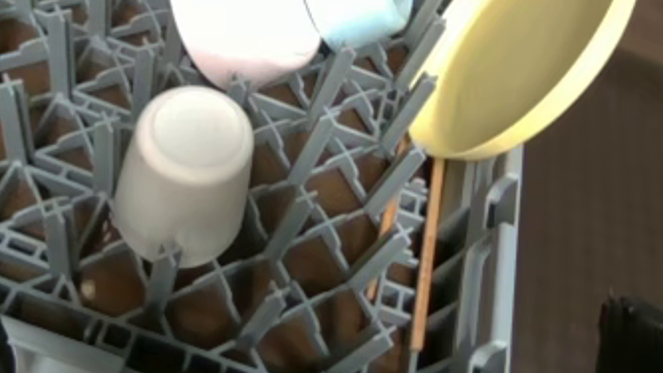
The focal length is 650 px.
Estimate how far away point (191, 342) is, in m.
0.36
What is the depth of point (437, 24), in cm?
41.9
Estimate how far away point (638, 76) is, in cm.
57.6
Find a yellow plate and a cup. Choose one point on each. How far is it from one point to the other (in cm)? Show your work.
Yellow plate: pixel (538, 10), depth ~ 41.8 cm
Cup: pixel (185, 165), depth ~ 29.8 cm
Difference across the image ~ 22.8 cm
Depth difference = 41.8 - 29.8 = 12.0 cm
Straight-line distance = sqrt(difference across the image**2 + depth difference**2) = sqrt(22.8**2 + 12.0**2) = 25.8 cm
